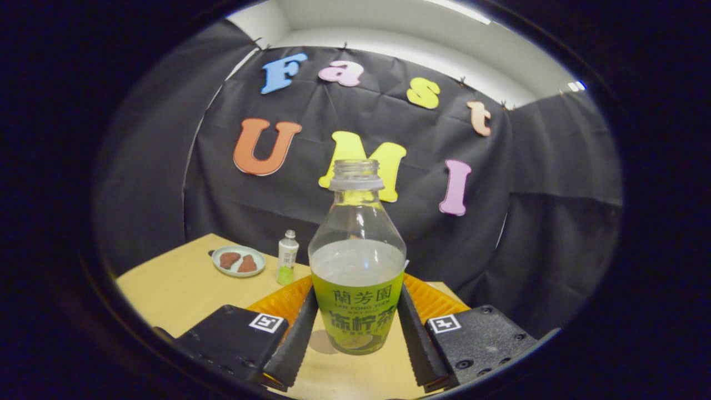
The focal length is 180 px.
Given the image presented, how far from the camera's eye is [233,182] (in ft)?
2.183

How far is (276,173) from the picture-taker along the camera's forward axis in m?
0.704

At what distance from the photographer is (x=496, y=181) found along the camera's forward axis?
80.6cm

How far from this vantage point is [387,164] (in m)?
0.782

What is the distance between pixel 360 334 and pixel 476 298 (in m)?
1.180

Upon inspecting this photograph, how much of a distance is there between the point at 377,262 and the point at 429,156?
0.830 metres

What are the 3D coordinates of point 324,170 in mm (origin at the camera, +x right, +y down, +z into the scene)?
(-154, -160, 738)

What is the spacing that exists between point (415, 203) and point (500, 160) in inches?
26.27

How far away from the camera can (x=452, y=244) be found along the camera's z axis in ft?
2.703

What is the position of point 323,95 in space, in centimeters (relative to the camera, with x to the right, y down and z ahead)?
(-18.5, -61.5, 71.2)

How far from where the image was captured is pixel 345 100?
28.89 inches

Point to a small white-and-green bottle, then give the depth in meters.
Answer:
[287, 258], 0.486 meters

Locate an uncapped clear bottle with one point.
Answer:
(356,260)

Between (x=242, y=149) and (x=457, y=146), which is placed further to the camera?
(x=457, y=146)

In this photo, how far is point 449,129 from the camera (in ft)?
2.583

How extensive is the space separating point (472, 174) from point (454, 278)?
0.673m

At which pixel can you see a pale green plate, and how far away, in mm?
(239, 260), 519 mm

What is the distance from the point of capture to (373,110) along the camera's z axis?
759 millimetres

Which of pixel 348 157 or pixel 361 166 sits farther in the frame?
pixel 348 157

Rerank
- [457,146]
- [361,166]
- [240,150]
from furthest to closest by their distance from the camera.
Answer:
1. [457,146]
2. [240,150]
3. [361,166]

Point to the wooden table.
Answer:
[178, 289]
